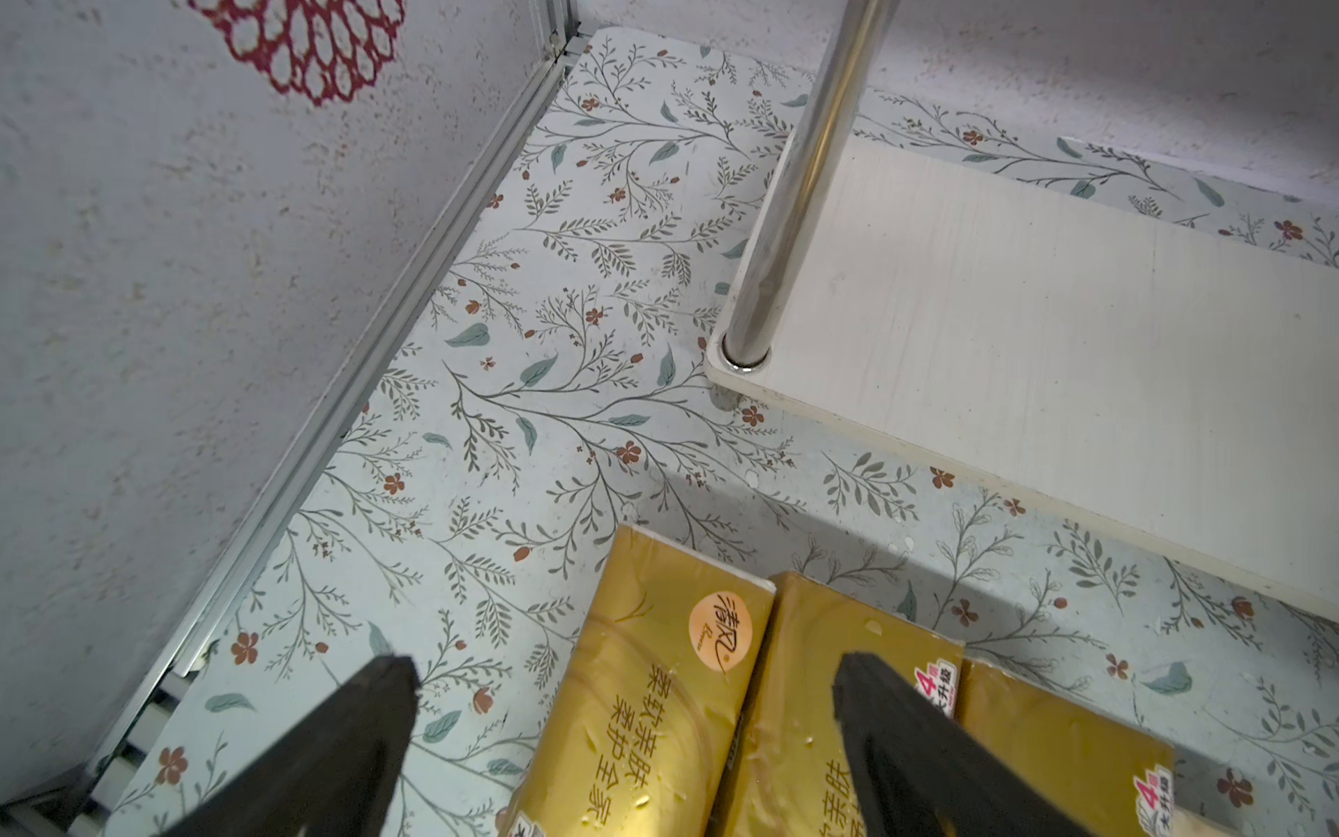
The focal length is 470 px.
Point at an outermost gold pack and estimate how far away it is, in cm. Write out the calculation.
Location: (639, 730)
Edges: (564, 678), (730, 743)
Span in the image = √((730 − 564)² + (743 − 678)²) = 178 px
Physical span ≈ 7.7 cm
Depth = focal length × physical span / span in the image = 470 × 7.7 / 178 = 20.3 cm
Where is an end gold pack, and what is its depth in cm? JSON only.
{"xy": [1090, 762], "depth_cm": 19.3}
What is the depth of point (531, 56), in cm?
50.5
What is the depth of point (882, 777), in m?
0.083
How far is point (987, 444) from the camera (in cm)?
24.8
